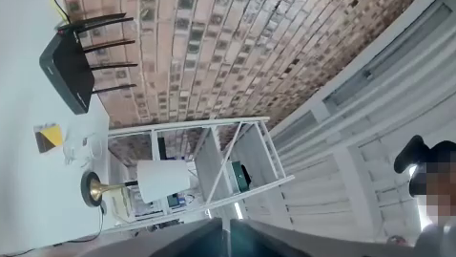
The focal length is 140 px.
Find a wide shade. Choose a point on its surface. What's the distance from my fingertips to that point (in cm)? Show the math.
Where the fingertips would meet: at (237, 210), depth ≈ 11.0 cm
Wide shade: at (160, 178), depth ≈ 53.2 cm
Ahead = object depth − fingertip depth = 53.2 − 11.0 = 42.2 cm
Right of the fingertips ≈ -27.1 cm
Down from the fingertips ≈ 8.3 cm
Straight-line distance = √(ahead² + right² + down²) = √(42.2² + (-27.1)² + 8.3²) = 50.8 cm
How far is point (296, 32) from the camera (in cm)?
66.4
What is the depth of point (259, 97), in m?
1.22
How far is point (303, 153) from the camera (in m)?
2.02
